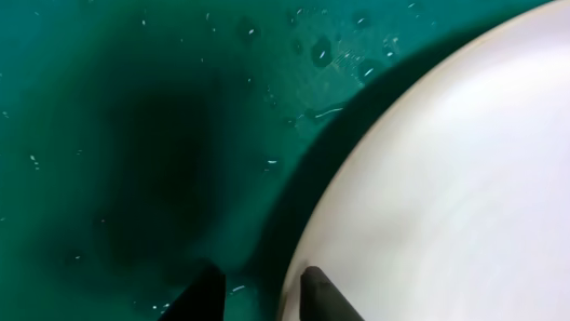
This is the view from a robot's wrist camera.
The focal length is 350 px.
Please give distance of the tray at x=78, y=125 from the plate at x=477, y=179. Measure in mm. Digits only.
120

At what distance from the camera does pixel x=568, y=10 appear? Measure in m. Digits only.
0.103

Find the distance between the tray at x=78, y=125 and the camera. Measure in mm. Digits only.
91

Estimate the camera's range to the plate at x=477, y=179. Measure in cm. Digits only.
11.4

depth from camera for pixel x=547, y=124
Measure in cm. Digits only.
11.4

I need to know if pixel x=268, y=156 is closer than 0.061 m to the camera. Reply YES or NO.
NO

